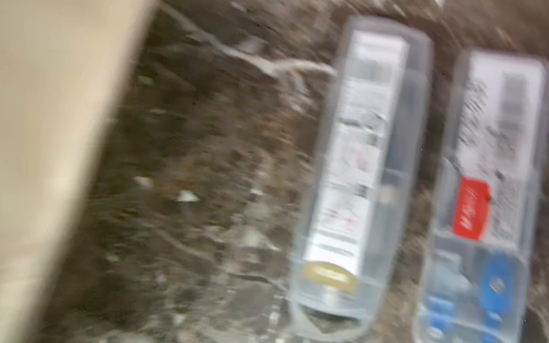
Measured from the camera, the point at [367, 300] is 0.20 m away.
In this image, the depth of the point at [201, 52] is roughly 0.26 m.
In camera coordinates, the point at [254, 210] has a depth of 0.24 m.
Looking through the camera, the point at [389, 325] is about 0.21 m away.
The range from the camera to the point at [250, 32] is 0.25 m.
The point at [235, 281] has a depth from the camera of 0.24 m.
